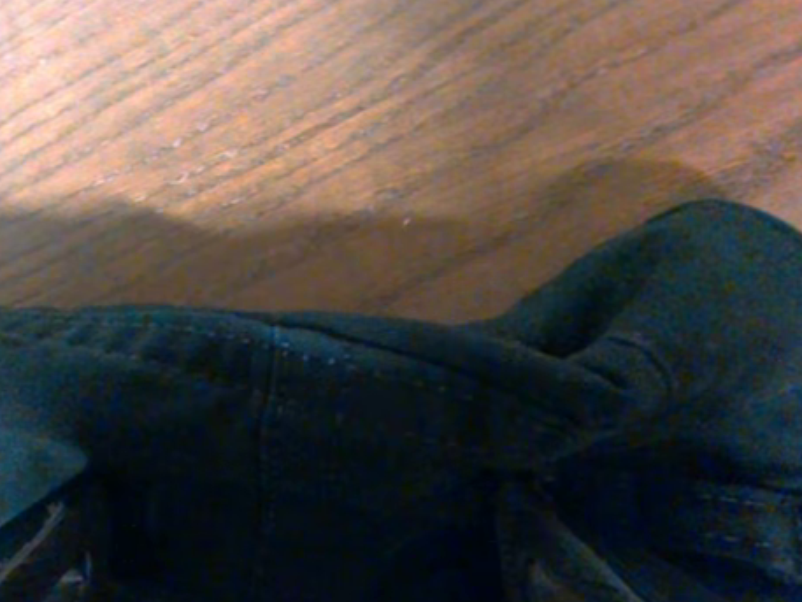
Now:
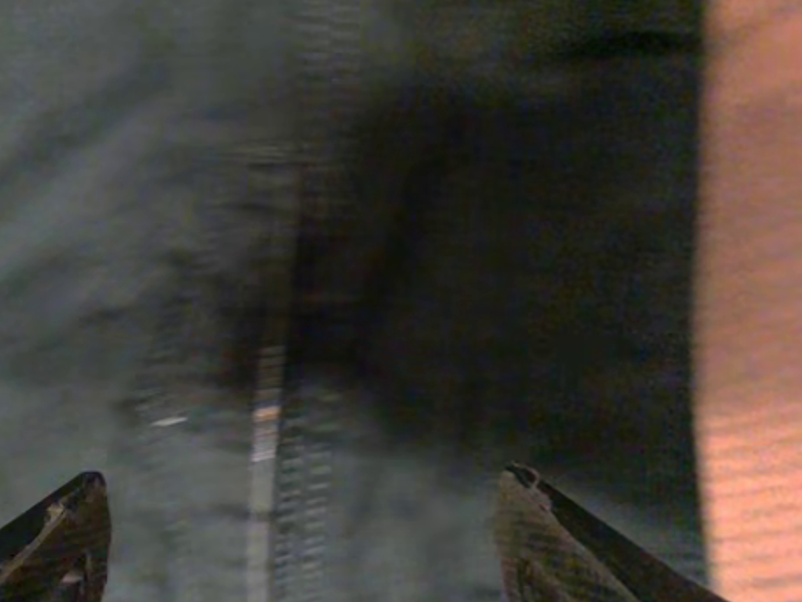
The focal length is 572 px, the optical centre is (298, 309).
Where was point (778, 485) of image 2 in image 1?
out of view
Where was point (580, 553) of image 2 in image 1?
on the gripper
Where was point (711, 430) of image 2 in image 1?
out of view
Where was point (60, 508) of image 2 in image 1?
on the gripper
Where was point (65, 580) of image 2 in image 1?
on the gripper
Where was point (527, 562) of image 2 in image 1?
on the gripper
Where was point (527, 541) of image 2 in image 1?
on the gripper
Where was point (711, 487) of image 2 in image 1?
out of view
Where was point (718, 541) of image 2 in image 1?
out of view
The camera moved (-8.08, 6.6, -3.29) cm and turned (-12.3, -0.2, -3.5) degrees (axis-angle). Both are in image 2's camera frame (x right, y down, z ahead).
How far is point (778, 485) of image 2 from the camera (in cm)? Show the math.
Match in image 1: out of view, so can't triangulate
Depth by eye ≈ 13.7 cm
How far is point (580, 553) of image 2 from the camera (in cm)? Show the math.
Match in image 1: it moves with the camera, so can't triangulate
Depth by eye ≈ 6.9 cm
